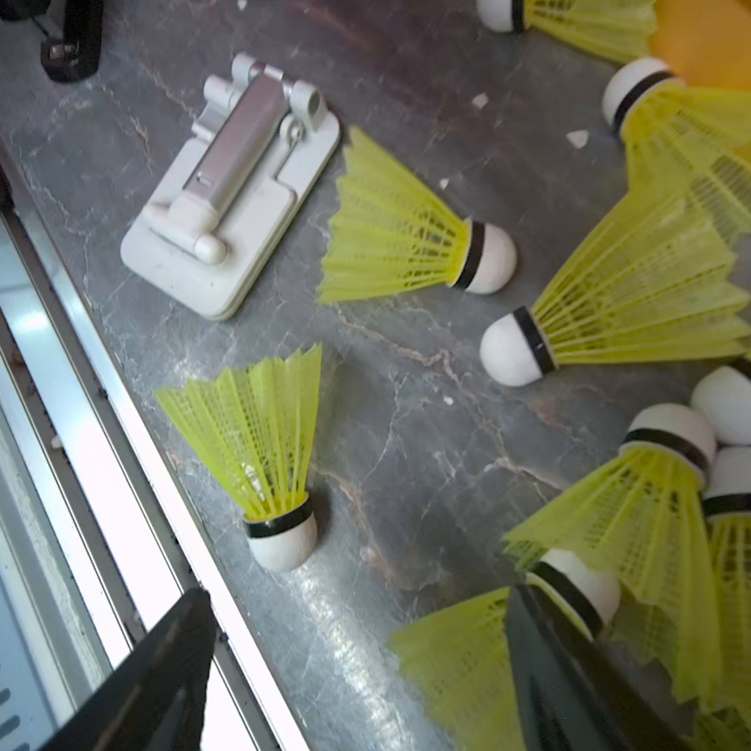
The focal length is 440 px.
[request] Is the shuttlecock near 245,419 sitting left or right of the fingertips?
[reply] left
[request] Along the approach direction, how far must the gripper still advance to reach the shuttlecock near 245,419? (in cm) Round it. Don't use digits.
[reply] eight centimetres
